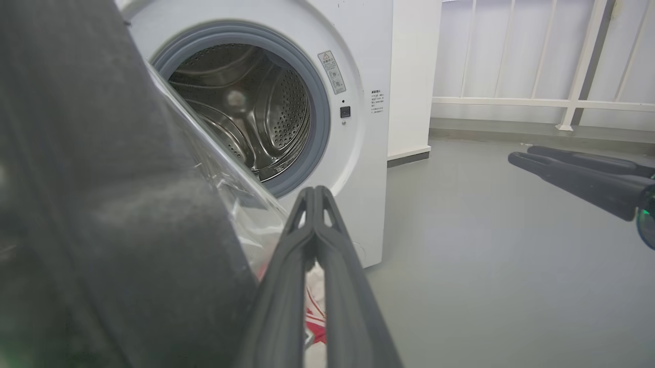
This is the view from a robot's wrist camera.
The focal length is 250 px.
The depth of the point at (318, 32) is 436 mm.
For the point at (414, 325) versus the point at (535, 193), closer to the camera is the point at (414, 325).
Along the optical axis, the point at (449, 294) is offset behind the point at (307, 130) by 108 mm.
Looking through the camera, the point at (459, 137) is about 1544 mm away.
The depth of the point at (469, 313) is 590 mm.
